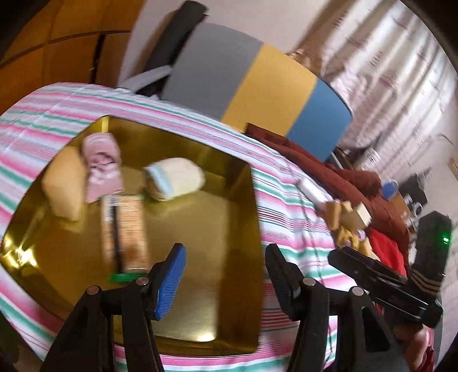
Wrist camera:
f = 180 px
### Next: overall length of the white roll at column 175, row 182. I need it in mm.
83mm.

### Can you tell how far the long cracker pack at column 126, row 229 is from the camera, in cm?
16.7cm.

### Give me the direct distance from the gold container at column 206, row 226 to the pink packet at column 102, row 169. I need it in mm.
165mm.

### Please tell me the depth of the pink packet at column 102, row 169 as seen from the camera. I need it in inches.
7.4in.

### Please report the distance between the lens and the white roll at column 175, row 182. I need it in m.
0.215m.

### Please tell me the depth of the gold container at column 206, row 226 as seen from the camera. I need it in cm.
24.1cm.

